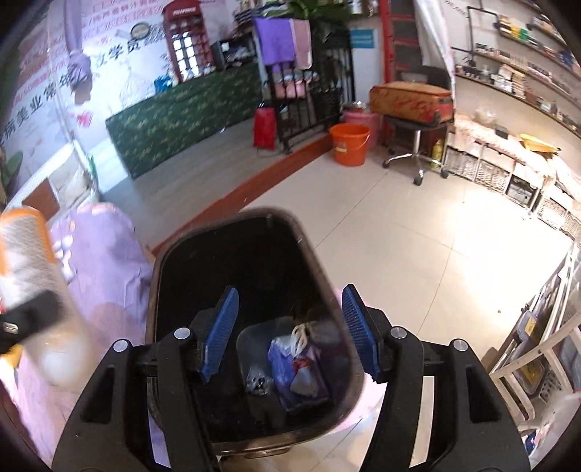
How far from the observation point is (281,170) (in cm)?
157.1

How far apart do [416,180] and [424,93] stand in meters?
0.61

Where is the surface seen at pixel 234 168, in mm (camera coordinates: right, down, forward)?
(-429, -493, 1568)

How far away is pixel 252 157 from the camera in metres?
1.66

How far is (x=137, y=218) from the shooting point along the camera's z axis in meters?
1.36

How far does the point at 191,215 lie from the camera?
1232 millimetres

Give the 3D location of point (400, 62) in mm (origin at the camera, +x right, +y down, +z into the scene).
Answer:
(864, -1375, 1230)

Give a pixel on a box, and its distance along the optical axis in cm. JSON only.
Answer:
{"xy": [410, 97], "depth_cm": 101.9}

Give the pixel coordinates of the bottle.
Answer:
(25, 261)

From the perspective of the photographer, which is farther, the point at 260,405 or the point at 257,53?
the point at 257,53

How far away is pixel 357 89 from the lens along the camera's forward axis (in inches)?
72.54

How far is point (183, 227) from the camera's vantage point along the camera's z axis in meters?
1.17

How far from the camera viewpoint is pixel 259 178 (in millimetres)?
1457

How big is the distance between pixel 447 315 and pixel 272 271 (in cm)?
78.0

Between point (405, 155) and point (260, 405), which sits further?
point (405, 155)

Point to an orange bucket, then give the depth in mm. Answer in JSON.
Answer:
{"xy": [350, 143], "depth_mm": 1477}

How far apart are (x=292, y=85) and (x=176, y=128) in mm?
1453

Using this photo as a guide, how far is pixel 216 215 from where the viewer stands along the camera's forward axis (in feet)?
4.30

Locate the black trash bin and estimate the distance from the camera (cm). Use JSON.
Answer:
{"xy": [181, 261], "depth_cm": 32.4}

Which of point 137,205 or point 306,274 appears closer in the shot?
point 306,274

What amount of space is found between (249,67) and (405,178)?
2.39 m
